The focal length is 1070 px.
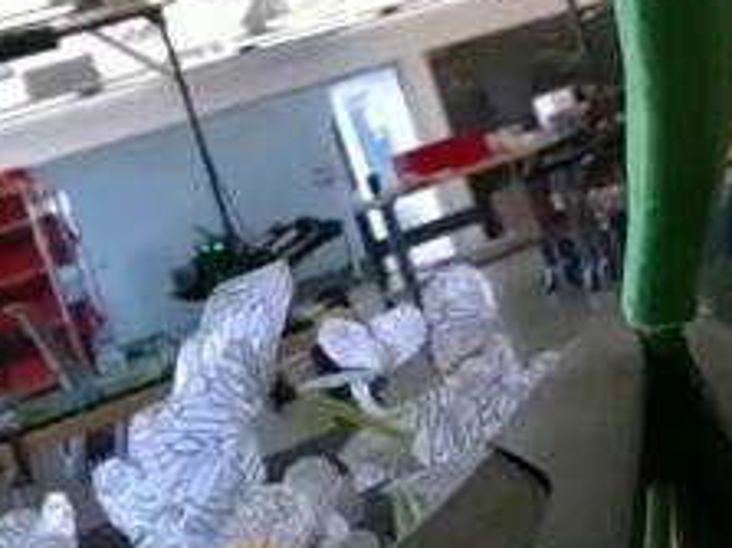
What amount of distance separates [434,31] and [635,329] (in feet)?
15.492

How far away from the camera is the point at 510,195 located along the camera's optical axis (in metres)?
4.380

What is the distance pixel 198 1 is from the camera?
4.798 m

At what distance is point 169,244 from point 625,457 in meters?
4.382

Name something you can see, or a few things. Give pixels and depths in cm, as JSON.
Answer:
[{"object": "slim green stem", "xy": [648, 296], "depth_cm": 9.6}]

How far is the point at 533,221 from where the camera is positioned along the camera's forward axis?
4379 millimetres

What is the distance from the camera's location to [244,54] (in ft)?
15.425

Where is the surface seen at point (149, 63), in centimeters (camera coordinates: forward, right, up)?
(443.2, -84.6, 85.0)

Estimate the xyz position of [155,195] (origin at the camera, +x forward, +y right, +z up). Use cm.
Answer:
(439.5, -80.2, 31.9)

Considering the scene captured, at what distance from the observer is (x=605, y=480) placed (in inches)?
2.72

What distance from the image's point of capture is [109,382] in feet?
10.016

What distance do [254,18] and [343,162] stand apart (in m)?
0.829

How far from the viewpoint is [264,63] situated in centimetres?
471.0

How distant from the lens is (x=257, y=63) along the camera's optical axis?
4.706 meters
